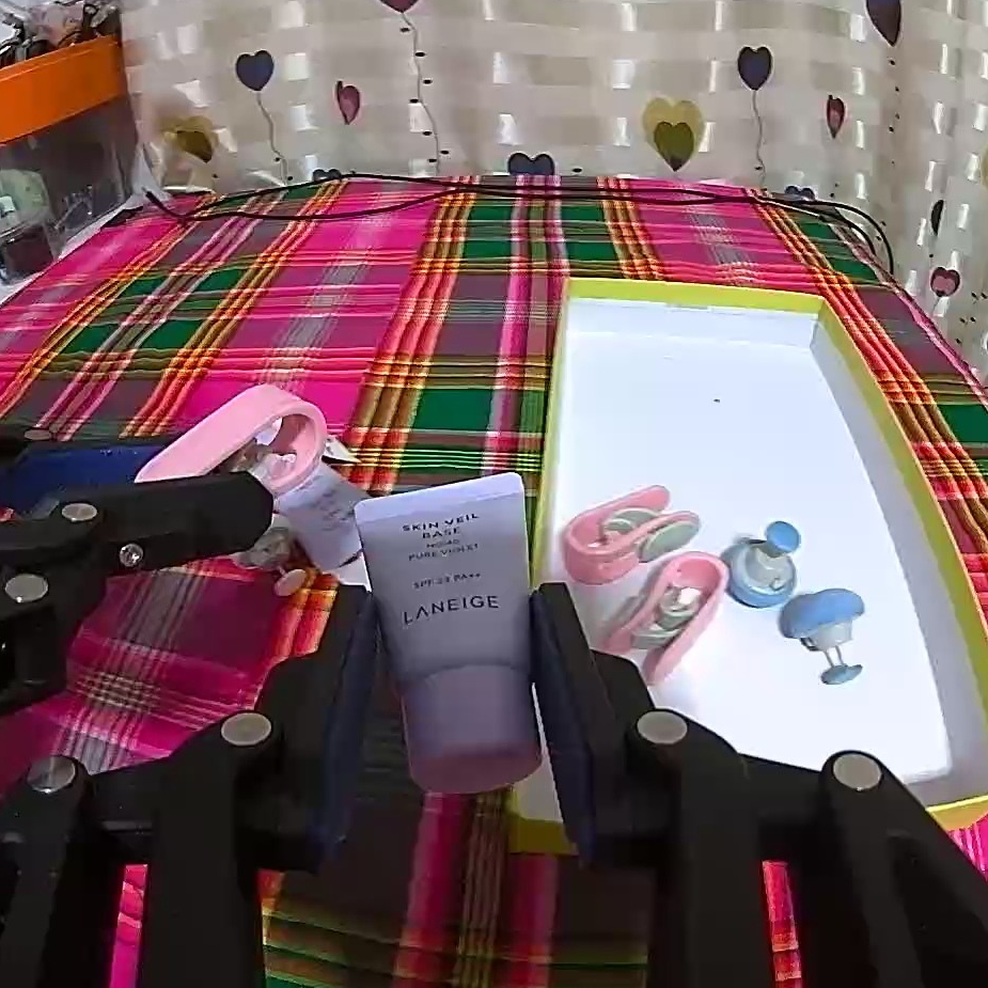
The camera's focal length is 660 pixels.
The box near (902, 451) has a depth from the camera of 22.6 centimeters.
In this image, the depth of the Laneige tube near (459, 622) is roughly 11.5 centimeters.
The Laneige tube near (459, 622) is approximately 2.6 centimeters in width.
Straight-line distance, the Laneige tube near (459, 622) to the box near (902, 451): 21.8 centimeters.
